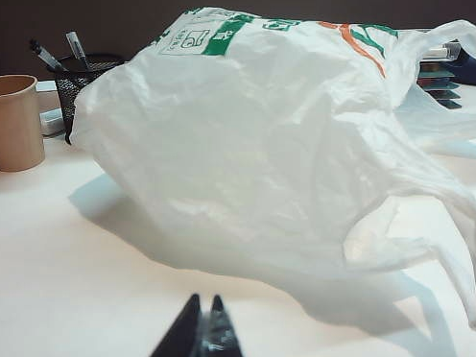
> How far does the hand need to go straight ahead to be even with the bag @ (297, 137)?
Roughly 19.8 cm
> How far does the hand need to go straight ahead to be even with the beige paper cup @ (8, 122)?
Roughly 35.0 cm
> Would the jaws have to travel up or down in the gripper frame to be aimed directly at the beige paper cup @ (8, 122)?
Down
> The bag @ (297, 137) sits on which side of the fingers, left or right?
Right
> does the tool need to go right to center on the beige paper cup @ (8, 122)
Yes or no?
No
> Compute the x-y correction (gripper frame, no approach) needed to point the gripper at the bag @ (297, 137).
4.2 cm to the right, 6.6 cm down
